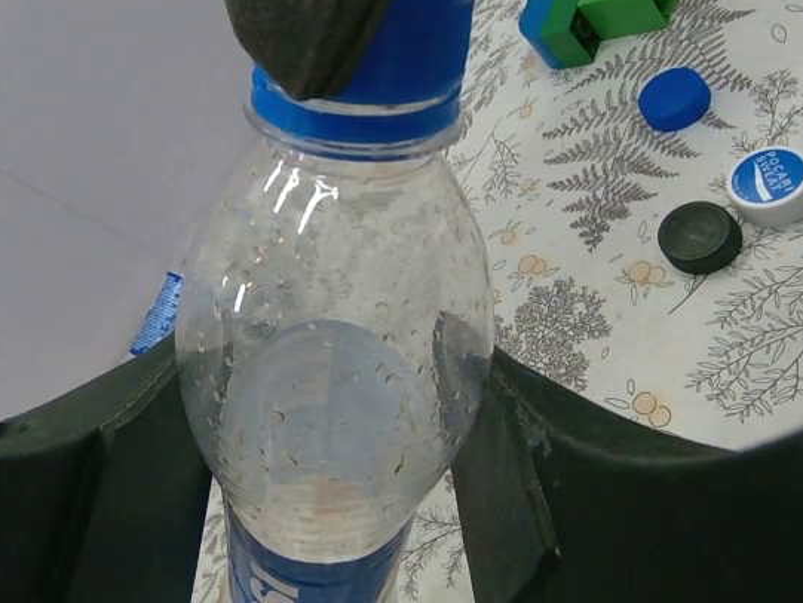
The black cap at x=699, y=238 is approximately 0.031 m in width.
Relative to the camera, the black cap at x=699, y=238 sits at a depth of 0.243 m.
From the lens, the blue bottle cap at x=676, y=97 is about 0.279 m away.
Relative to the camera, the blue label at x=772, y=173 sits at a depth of 0.229 m.
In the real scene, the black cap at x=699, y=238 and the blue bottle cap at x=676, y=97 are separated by 0.079 m, point to point.
